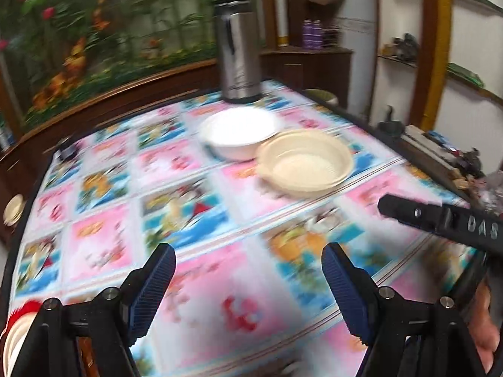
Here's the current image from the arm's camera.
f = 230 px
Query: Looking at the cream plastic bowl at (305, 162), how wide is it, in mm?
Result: Roughly 143 mm.
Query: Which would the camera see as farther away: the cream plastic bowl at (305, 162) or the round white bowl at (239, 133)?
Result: Looks like the round white bowl.
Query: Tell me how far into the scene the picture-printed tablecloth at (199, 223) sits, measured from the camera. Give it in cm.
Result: 31.5 cm, roughly.
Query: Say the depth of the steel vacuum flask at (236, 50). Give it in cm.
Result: Roughly 51.8 cm from the viewpoint.
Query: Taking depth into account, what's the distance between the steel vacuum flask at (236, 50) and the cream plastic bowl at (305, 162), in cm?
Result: Around 34.8 cm.
